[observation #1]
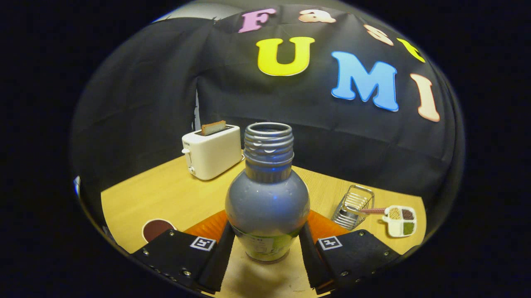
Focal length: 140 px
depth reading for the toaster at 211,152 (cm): 43
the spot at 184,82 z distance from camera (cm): 72
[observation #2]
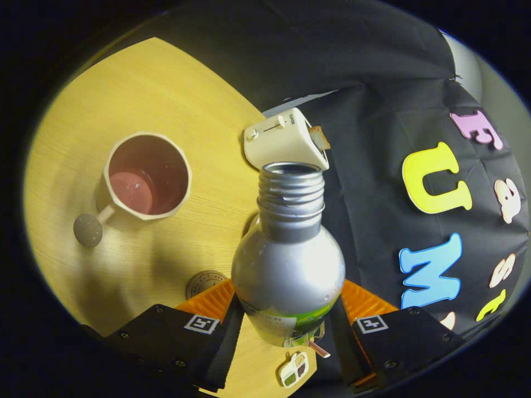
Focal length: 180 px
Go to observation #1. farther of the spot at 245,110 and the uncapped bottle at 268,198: spot at 245,110
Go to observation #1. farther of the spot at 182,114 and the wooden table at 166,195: spot at 182,114
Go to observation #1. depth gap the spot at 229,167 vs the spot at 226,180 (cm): 7
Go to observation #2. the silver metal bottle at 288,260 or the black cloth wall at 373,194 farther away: black cloth wall
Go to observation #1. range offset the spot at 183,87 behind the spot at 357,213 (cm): 51
